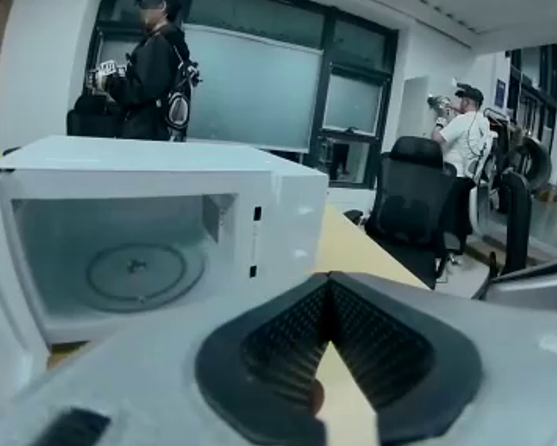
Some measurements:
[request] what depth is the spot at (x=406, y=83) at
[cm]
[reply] About 211.2 centimeters from the camera.
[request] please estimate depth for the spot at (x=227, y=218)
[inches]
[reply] Approximately 15.1 inches.
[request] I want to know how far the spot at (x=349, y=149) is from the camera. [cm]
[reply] Somewhere near 275.9 centimeters.
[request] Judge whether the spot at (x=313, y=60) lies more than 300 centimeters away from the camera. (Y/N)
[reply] N.
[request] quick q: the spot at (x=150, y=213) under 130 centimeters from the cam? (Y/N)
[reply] Y.
